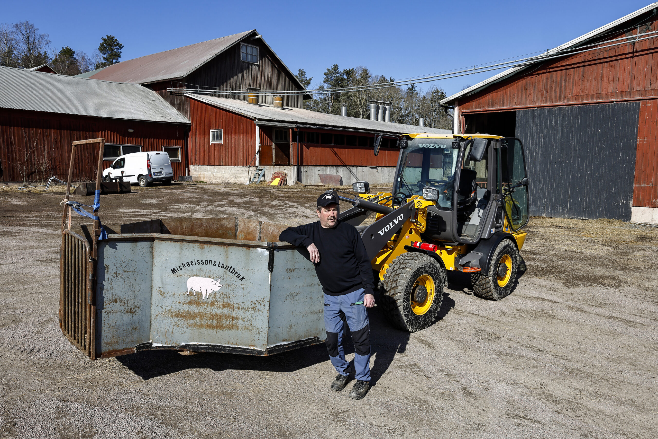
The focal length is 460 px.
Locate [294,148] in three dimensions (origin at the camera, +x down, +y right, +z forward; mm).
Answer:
(-4284, -2061, 28109)

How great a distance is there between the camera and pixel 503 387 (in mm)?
4484

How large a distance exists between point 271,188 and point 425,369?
20.9m

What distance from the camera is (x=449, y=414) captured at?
13.0 ft

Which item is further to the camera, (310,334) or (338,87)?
(338,87)

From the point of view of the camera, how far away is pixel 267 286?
4246mm

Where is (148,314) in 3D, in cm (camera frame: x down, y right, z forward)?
(84, -161, 414)

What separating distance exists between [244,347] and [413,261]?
98.1 inches

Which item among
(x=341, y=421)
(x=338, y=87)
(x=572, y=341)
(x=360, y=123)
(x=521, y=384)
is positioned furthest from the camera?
(x=338, y=87)

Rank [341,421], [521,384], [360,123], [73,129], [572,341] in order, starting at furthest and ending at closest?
1. [360,123]
2. [73,129]
3. [572,341]
4. [521,384]
5. [341,421]

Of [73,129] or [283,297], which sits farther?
[73,129]

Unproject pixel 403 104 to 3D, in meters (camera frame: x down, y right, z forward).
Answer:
(-19.25, 12.45, 77.75)

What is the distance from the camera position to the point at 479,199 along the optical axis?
24.5ft

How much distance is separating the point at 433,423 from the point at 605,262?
8320 millimetres

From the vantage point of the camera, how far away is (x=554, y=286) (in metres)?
8.28

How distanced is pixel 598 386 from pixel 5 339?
6.36 metres

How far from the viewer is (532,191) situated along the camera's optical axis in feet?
57.1

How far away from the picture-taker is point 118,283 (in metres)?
3.98

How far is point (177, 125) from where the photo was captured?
29.9m

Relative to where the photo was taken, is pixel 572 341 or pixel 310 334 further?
pixel 572 341

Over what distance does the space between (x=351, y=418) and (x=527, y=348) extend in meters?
2.65

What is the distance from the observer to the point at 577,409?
4090 millimetres

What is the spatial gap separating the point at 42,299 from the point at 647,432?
7.42 meters
